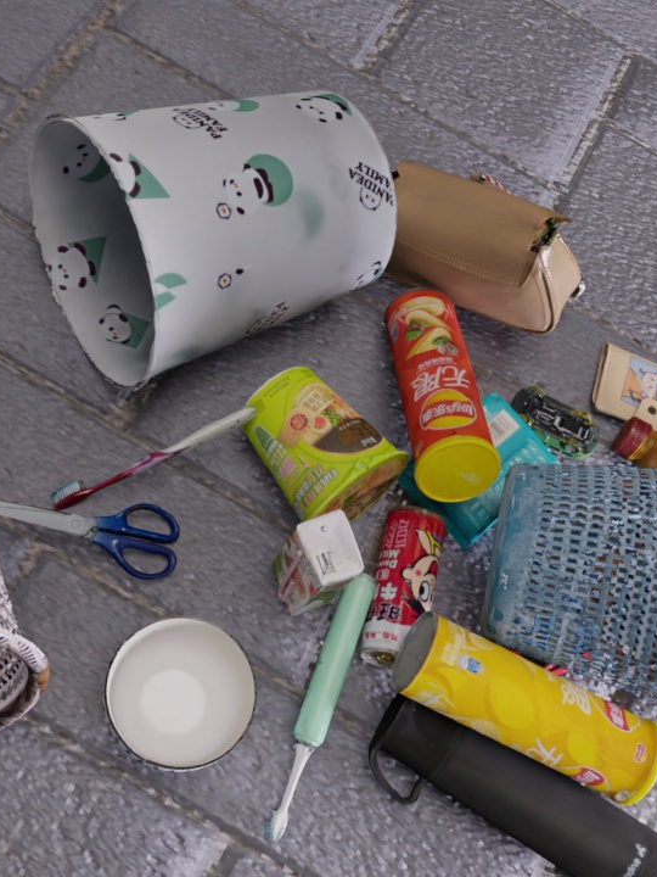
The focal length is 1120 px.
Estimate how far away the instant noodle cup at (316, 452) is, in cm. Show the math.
Edges: (251, 395), (373, 503)
Real size across the view ≈ 14.1 cm
Size in pixels = sqrt((373 - 251)^2 + (503 - 395)^2) = 163 px
Distance = focal length * real size / size in pixels = 1120 * 14.1 / 163 = 96.9 cm
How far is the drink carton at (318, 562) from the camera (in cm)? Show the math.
Edges: (274, 577), (358, 546)
Real size across the view ≈ 7.3 cm
Size in pixels = sqrt((358 - 274)^2 + (577 - 546)^2) = 90 px
Distance = focal length * real size / size in pixels = 1120 * 7.3 / 90 = 90.8 cm
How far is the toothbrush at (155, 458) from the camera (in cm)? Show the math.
Edges: (53, 503), (252, 408)
Real size across the view ≈ 18.6 cm
Size in pixels = sqrt((252 - 53)^2 + (503 - 408)^2) = 221 px
Distance = focal length * real size / size in pixels = 1120 * 18.6 / 221 = 94.3 cm
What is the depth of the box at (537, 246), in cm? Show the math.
Edges: (481, 171), (583, 292)
Real size across the view ≈ 15.9 cm
Size in pixels = sqrt((583 - 481)^2 + (292 - 171)^2) = 158 px
Distance = focal length * real size / size in pixels = 1120 * 15.9 / 158 = 112.7 cm
